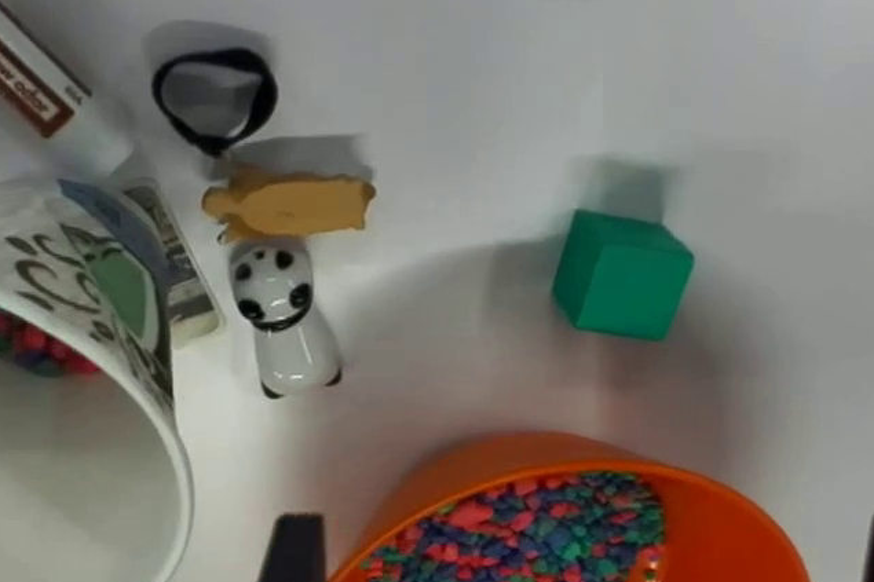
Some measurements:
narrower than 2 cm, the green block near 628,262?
No
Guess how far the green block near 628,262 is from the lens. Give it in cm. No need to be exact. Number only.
30
